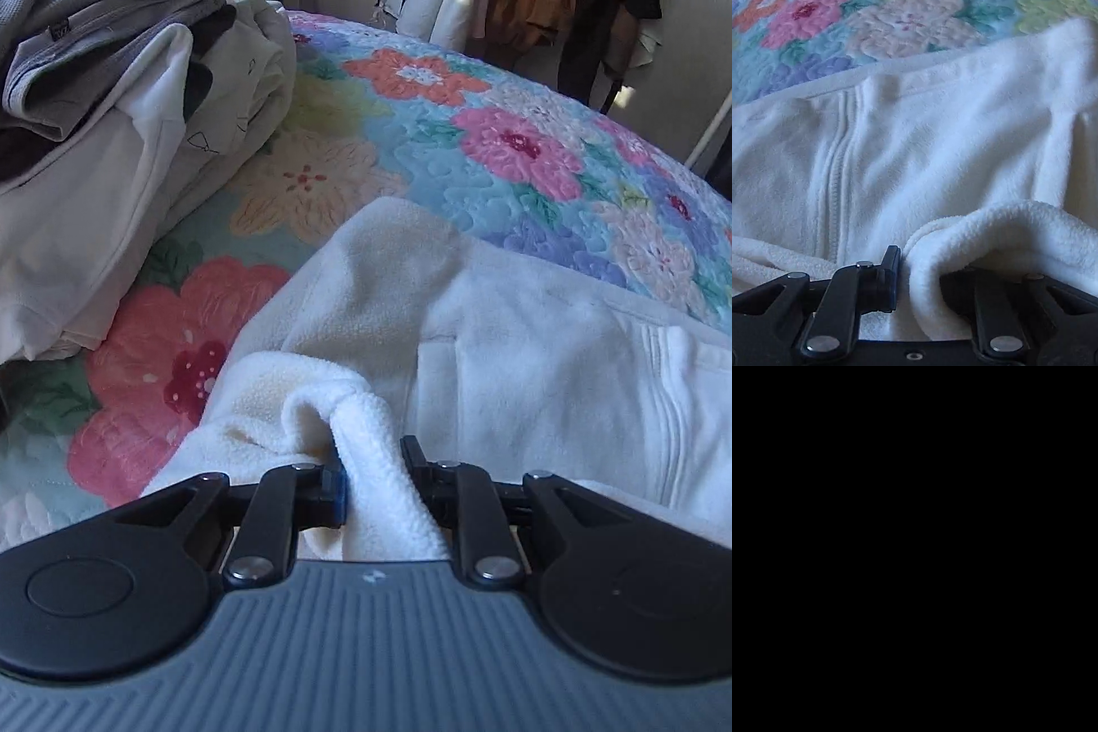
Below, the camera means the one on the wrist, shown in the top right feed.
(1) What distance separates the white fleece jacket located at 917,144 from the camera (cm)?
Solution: 23.0 centimetres
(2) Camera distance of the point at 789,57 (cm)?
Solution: 35.7 centimetres
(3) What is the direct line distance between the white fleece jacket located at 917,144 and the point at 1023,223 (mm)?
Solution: 149 millimetres
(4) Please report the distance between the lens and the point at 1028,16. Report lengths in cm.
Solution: 30.4 centimetres
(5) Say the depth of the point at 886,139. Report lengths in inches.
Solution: 9.7 inches
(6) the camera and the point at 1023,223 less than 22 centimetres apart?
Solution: Yes
